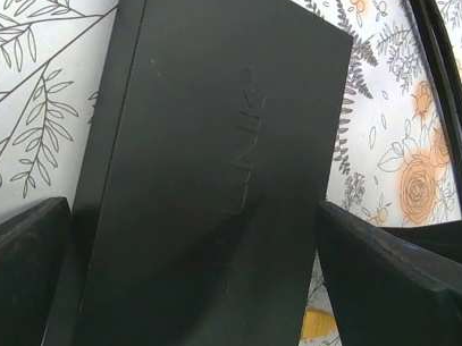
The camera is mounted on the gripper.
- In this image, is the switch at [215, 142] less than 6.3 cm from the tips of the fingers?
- yep
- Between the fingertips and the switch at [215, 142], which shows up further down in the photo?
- the fingertips
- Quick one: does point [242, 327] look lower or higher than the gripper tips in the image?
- lower
